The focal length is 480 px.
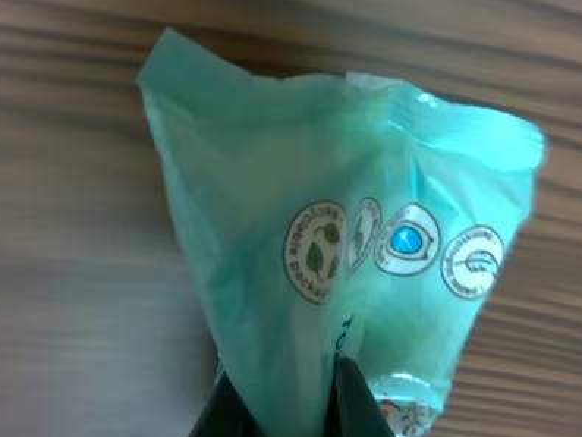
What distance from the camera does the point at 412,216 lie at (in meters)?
0.11

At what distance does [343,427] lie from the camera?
66mm

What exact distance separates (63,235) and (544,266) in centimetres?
11.7

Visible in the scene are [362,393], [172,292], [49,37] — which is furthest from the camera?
[172,292]

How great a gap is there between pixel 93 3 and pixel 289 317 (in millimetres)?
74

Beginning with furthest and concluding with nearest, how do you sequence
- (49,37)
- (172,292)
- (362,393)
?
1. (172,292)
2. (49,37)
3. (362,393)

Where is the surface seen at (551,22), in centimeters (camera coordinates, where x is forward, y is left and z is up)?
(9.9, -5.5, 4.1)

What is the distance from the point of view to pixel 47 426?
0.13 meters

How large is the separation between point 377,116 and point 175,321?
0.232ft

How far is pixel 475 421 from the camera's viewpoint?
13.3 cm

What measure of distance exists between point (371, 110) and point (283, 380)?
0.199 ft

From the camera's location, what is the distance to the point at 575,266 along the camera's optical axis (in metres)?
0.12

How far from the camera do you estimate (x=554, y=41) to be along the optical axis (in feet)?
0.33

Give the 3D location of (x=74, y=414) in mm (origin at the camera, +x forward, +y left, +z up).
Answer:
(130, 60, -54)

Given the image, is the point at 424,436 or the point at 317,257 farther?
the point at 424,436

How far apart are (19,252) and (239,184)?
0.06 m

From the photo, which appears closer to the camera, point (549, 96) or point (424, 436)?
point (549, 96)

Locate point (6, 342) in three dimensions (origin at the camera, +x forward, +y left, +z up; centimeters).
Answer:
(12.2, 7.4, -3.2)

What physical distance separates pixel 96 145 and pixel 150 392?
67mm

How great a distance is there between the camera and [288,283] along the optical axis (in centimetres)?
8.7

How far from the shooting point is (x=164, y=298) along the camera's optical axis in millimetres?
119

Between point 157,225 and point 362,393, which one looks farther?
point 157,225

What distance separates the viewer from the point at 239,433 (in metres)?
0.07
